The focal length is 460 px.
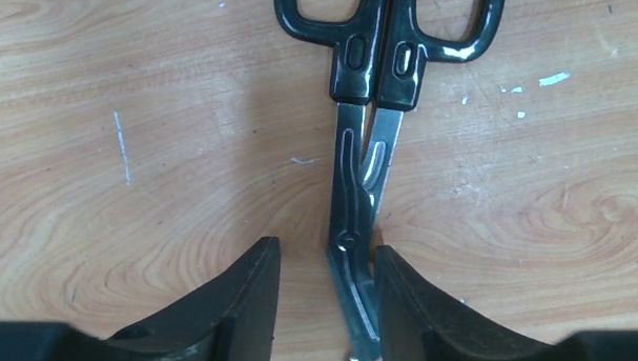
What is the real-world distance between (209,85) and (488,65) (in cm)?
8.2

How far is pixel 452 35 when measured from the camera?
0.13 metres

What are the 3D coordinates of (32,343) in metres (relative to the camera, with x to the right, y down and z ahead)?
(-0.021, 0.012, 0.033)

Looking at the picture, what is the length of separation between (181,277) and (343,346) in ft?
0.20

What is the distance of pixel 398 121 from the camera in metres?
0.14

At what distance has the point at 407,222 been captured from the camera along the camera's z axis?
148 mm

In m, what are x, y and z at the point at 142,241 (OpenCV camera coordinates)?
(-0.059, 0.020, 0.151)

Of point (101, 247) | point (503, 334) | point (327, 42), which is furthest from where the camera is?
point (101, 247)

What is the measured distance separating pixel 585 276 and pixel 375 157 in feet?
0.28

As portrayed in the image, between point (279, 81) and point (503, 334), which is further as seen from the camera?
point (279, 81)

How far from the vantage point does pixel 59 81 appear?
135mm

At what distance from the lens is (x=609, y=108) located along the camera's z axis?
0.14 meters

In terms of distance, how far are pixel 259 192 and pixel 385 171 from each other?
0.132 ft

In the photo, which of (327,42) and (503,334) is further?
(327,42)

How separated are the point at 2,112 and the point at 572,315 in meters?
0.20

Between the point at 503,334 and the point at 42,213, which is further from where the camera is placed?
the point at 42,213

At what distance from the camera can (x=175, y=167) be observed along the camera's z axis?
5.62 inches

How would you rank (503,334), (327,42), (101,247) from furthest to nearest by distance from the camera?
(101,247), (327,42), (503,334)

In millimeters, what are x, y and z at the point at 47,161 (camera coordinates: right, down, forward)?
(-85, -6, 143)

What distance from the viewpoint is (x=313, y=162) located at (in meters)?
0.14

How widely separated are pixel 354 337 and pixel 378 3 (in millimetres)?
110

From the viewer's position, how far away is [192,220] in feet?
0.49

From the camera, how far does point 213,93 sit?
0.14 metres
